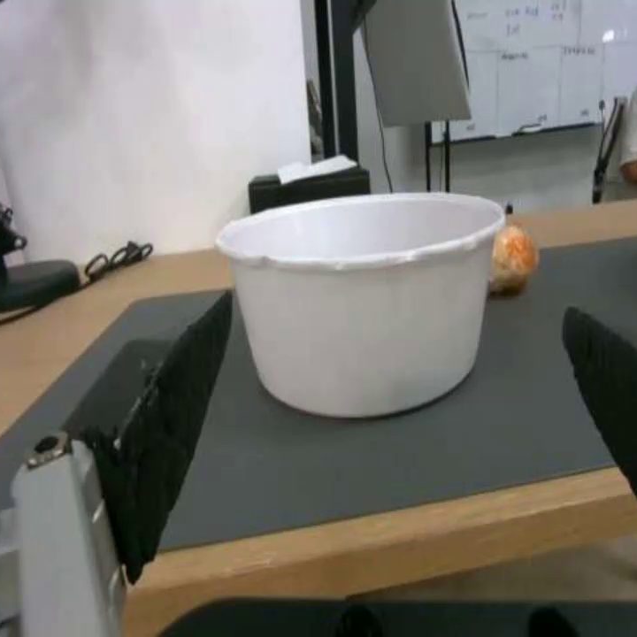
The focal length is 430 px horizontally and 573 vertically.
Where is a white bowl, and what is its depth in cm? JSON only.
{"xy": [361, 290], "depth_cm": 25.9}
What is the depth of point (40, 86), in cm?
70.8
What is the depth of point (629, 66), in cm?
292.3
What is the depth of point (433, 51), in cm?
171.3
